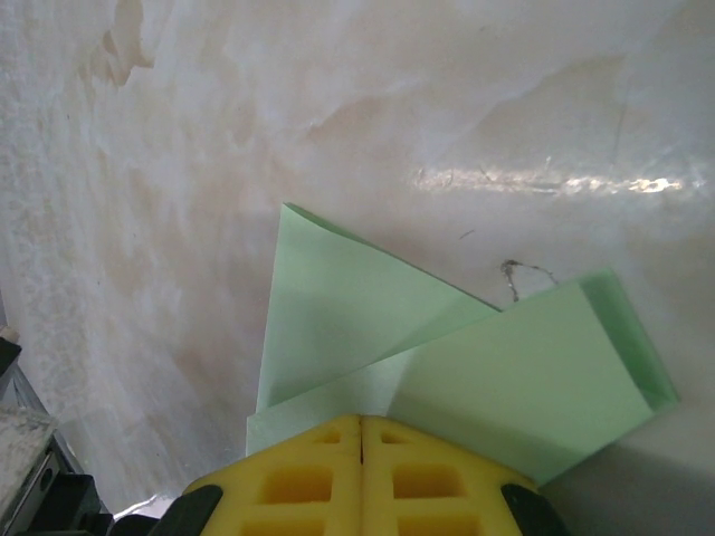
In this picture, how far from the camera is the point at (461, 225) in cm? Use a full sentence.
The point at (461, 225) appears at a camera distance of 7.0cm.
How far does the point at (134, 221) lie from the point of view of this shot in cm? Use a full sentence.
Looking through the camera, the point at (134, 221) is about 17.3cm away.
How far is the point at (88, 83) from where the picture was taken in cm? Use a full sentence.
The point at (88, 83) is at a depth of 18.4cm.
